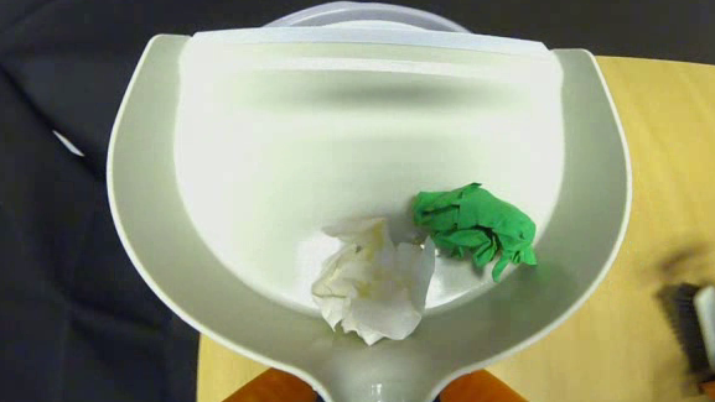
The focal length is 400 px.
- What is the direct line distance between pixel column 305, row 270 and pixel column 200, row 316 (cm)?
- 4.5 cm.
- What is the direct line distance between pixel column 490, row 339 and pixel column 201, row 259 (cm)?
- 10.2 cm.
- What is the direct line distance between pixel column 632, row 324 and pixel column 673, row 272 (cm)?
- 7.5 cm.
- Depth of pixel column 632, row 324 from the viewer (cm)?
- 27.5 cm.
- What distance is pixel column 193, row 160 from the camera at (cm)?
- 14.5 cm.
- How far is pixel column 200, row 316 from me, looking through this camera (cm)?
- 10.8 cm.
- Which has more distance from the camera: pixel column 305, row 270 or pixel column 490, row 339?
- Pixel column 305, row 270.
